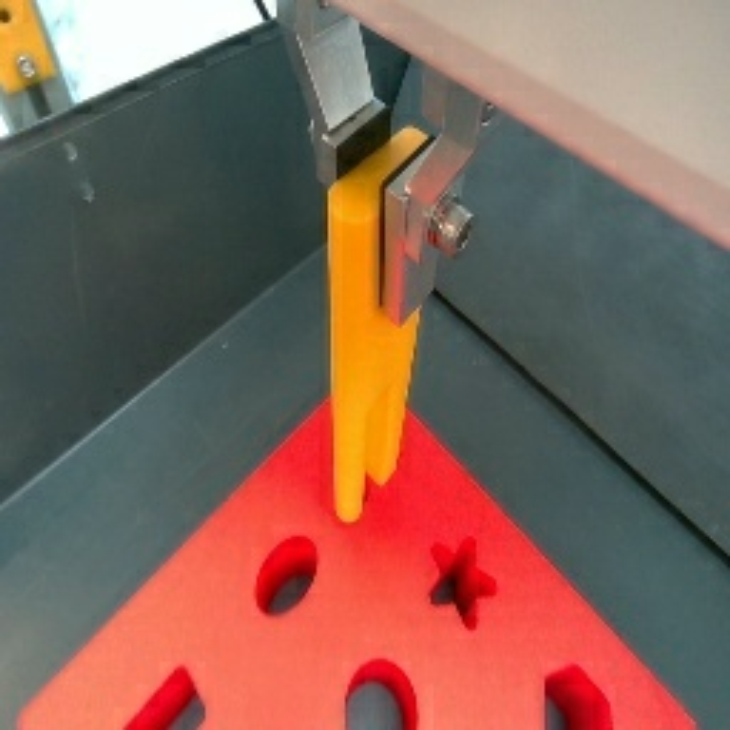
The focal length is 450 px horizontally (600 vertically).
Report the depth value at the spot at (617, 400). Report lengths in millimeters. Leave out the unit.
330

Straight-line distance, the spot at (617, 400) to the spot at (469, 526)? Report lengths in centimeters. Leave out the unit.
15.8

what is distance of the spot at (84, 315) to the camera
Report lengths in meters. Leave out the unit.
0.295

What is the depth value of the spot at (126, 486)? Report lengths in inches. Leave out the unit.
12.1

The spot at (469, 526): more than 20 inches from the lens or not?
No.

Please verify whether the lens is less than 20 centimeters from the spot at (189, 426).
No.

